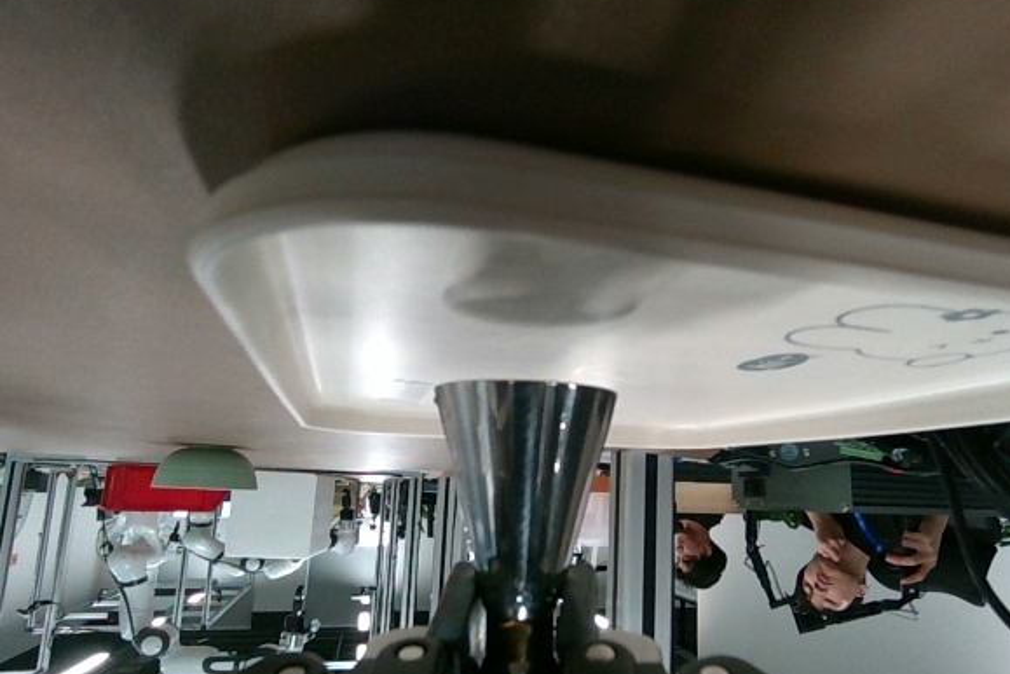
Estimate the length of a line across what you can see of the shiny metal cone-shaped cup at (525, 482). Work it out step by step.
True size ≈ 4.8 cm
Edge pixels: (525, 383), (525, 620)
Apparent size = 620 − 383 = 237 px
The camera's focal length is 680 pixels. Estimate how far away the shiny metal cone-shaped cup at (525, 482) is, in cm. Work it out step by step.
Depth = focal length × true size ÷ apparent size = 680 × 4.8 ÷ 237 = 13.8 cm
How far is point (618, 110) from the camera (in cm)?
7.7
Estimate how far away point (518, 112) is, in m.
0.078
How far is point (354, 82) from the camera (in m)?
0.073
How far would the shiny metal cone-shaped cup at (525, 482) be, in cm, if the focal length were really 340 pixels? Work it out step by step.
Depth = focal length × true size ÷ apparent size = 340 × 4.8 ÷ 237 = 6.9 cm
